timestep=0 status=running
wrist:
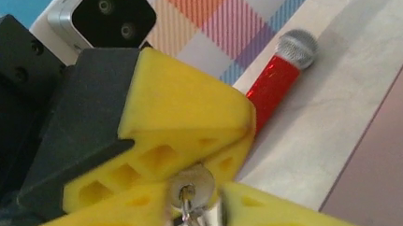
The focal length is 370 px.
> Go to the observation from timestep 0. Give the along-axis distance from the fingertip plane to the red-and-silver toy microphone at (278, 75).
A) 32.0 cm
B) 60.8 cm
A
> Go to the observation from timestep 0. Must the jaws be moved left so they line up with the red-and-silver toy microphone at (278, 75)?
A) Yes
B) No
B
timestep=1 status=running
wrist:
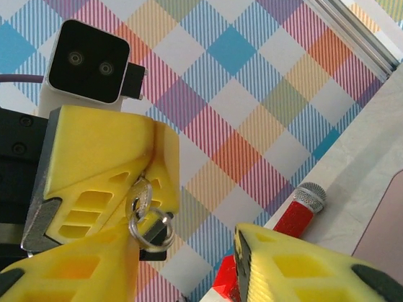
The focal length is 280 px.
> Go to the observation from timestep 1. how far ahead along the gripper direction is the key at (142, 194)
0.8 cm.
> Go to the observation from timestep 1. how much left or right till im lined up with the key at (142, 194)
Left by 1.4 cm.
